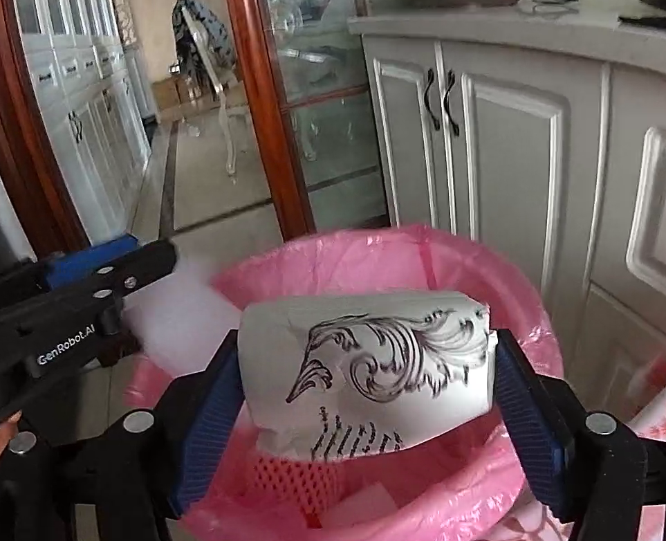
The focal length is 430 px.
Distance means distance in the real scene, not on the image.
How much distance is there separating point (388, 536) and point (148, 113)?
4584 mm

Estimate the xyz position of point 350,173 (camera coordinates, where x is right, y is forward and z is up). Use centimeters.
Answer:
(5.6, 139.0, 32.1)

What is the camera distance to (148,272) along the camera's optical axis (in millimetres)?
193

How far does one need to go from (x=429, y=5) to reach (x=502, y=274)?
3.273ft

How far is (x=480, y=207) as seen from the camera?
79.0cm

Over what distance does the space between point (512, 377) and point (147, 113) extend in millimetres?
4611

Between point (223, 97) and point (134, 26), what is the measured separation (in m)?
3.103

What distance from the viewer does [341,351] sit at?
0.107 metres

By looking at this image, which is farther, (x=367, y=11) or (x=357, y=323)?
(x=367, y=11)

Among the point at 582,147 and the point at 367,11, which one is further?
the point at 367,11

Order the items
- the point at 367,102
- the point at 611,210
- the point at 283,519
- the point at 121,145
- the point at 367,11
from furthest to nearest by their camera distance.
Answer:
1. the point at 121,145
2. the point at 367,102
3. the point at 367,11
4. the point at 611,210
5. the point at 283,519

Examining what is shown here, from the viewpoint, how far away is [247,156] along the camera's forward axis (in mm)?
2652

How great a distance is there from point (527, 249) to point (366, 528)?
0.644m

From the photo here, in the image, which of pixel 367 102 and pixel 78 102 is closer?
pixel 367 102

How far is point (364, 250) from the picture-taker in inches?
12.82

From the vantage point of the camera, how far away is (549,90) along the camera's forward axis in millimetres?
486

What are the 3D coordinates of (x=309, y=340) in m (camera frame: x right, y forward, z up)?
(-0.006, 0.110, -0.018)

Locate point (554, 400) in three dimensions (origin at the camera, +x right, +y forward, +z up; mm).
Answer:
(47, 80, -29)

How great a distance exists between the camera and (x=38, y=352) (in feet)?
0.368

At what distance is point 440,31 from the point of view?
0.632 meters

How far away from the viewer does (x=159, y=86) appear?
452.9cm

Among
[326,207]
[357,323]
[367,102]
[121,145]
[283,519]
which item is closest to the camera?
[357,323]

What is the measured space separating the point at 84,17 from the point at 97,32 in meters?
0.302
